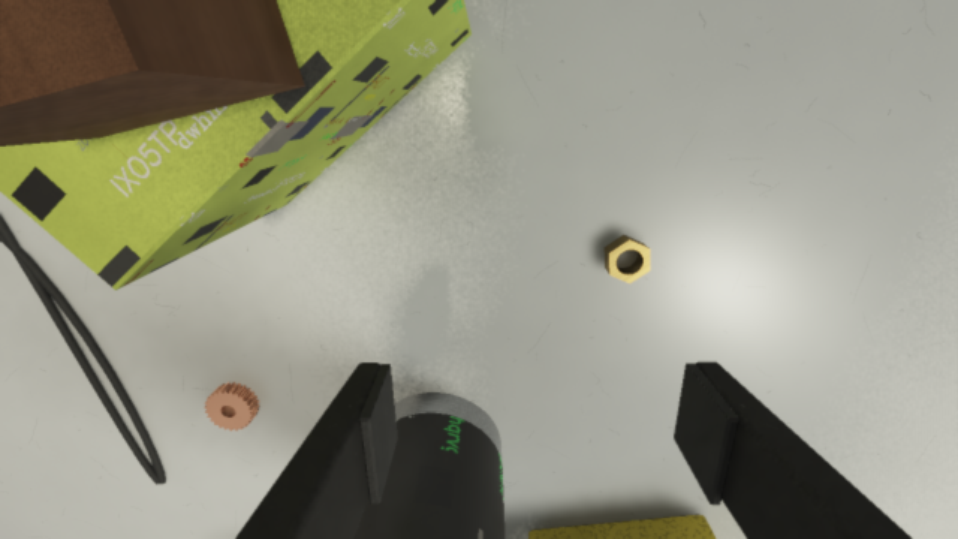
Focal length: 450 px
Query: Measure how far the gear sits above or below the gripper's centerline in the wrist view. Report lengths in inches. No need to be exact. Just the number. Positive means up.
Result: -3
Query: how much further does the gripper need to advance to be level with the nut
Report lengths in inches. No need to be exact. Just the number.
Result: 4
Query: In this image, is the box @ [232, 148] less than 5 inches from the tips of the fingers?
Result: Yes.
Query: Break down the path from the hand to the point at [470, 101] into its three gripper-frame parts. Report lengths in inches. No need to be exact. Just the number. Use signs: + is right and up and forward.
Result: -1, 2, 4
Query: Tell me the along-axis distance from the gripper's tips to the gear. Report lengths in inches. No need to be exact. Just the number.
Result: 3
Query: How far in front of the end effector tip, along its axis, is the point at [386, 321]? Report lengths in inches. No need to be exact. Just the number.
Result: 4
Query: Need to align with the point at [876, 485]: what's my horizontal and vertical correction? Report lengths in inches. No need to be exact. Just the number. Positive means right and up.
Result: 7, -5
